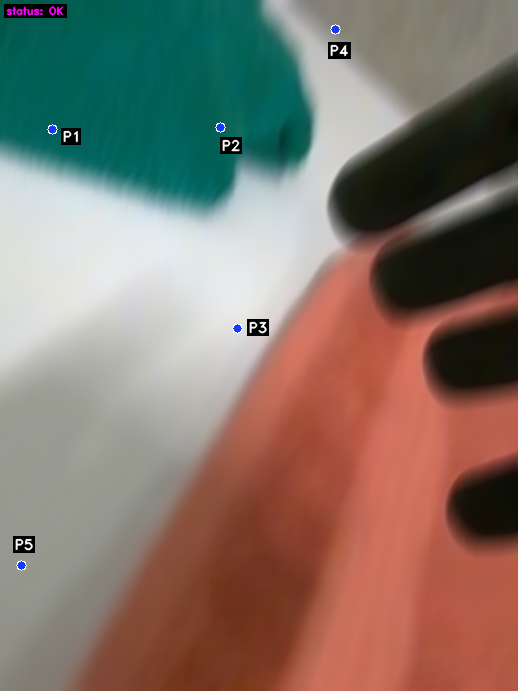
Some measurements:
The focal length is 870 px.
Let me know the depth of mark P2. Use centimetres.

32.0

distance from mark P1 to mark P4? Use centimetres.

40.6

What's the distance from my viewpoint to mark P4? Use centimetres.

63.5

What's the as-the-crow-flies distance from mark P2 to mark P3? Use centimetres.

7.7

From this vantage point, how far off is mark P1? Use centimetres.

27.6

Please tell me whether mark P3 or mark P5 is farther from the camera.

mark P3

